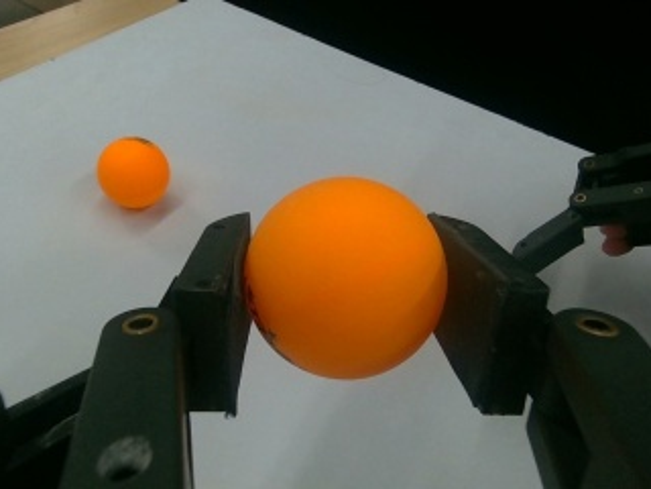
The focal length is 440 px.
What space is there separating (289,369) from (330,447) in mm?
40

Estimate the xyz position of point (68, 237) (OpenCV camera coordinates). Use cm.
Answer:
(-14.3, -0.4, 23.4)

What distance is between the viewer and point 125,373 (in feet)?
0.192

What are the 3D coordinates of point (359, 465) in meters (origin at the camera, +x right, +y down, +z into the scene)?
(0.014, 0.096, 0.193)

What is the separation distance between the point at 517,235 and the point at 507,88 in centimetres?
39.4

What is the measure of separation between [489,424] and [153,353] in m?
0.201

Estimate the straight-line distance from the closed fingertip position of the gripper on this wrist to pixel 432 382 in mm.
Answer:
143

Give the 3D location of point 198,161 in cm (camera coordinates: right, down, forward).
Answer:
(-8.7, -5.6, 29.4)

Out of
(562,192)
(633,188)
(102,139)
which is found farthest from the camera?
(562,192)

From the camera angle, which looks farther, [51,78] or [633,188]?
[51,78]

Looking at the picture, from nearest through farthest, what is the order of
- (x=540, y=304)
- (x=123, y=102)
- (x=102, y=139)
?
(x=540, y=304), (x=102, y=139), (x=123, y=102)

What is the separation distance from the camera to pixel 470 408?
0.729ft

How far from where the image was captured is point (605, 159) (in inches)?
9.66

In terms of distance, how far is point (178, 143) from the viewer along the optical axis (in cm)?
30.2

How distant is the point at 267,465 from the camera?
0.184 meters

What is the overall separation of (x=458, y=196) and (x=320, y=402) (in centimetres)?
18.9

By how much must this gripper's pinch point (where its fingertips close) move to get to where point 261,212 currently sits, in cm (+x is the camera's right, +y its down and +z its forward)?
(-4.2, -2.2, 16.5)

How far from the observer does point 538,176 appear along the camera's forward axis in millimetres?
362

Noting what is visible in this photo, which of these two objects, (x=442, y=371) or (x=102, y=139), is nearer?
(x=442, y=371)

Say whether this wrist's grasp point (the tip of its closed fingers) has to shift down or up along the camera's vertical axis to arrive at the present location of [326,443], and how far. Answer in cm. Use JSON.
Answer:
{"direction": "down", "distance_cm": 8.6}

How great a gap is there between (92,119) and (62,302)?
0.152m

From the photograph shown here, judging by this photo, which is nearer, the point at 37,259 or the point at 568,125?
the point at 37,259

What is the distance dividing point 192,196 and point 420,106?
226 mm

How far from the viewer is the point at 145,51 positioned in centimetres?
36.9

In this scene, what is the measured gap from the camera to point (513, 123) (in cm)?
40.6

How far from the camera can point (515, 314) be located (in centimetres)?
7.5

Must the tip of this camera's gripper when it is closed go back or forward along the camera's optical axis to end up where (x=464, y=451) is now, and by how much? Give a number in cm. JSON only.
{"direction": "forward", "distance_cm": 9.6}
